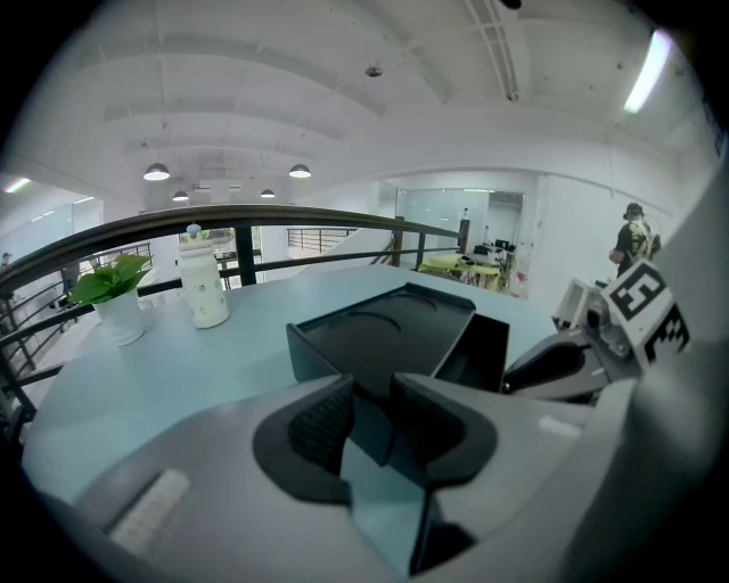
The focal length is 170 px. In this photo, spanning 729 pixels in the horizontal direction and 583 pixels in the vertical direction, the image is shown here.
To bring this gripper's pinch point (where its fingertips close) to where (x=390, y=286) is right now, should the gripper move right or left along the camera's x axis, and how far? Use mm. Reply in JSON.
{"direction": "right", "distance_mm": 67}

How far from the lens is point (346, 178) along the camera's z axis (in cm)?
406.0

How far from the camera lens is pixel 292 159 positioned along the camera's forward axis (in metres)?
4.399

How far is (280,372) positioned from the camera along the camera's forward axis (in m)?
0.205

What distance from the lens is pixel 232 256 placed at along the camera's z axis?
5976mm

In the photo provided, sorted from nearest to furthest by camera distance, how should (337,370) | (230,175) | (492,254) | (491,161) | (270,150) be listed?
(337,370)
(492,254)
(491,161)
(270,150)
(230,175)

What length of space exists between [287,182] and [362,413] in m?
7.991

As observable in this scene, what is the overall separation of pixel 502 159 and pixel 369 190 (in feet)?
9.487

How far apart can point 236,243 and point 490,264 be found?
169.6 cm

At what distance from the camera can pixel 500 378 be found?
0.144m

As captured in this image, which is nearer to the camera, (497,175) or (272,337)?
(272,337)

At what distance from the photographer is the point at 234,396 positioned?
15.4cm

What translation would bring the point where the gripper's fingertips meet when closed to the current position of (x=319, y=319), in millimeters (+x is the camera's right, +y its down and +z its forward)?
(-68, -17, 92)

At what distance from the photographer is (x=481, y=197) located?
3719 mm

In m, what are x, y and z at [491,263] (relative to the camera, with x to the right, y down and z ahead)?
(1.032, -0.218, 1.263)

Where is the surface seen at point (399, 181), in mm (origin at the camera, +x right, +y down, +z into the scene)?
(859, -3088, 4399)

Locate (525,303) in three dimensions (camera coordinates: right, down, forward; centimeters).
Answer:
(57.1, 5.2, 49.7)

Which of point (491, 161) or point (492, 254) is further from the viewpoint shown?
point (491, 161)

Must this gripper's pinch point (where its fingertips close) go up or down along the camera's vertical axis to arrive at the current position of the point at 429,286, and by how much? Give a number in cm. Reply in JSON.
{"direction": "up", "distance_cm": 6.5}

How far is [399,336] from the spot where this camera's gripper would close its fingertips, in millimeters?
80

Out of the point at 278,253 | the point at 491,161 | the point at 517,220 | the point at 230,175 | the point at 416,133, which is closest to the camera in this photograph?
the point at 491,161

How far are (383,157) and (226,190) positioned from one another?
5086 millimetres

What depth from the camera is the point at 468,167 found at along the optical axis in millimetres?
2264

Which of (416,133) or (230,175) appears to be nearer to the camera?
(416,133)

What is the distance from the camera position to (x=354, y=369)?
0.136m

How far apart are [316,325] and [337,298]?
275 millimetres
